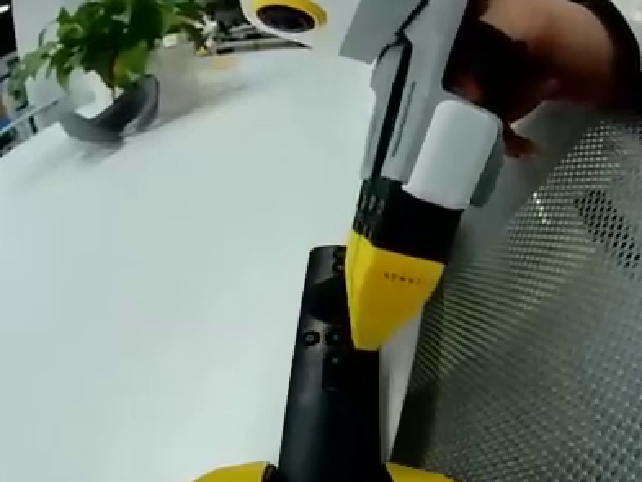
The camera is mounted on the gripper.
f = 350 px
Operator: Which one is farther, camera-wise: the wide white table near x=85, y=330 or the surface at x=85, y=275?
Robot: the surface at x=85, y=275
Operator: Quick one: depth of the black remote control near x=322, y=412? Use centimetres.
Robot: 10.6 cm
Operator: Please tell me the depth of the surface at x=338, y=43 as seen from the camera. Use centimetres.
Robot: 12.8 cm
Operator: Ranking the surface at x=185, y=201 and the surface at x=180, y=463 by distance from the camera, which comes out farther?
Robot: the surface at x=185, y=201
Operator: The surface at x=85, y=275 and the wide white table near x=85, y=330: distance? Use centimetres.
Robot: 5.9 cm
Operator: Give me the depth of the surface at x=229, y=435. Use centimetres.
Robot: 12.3 cm
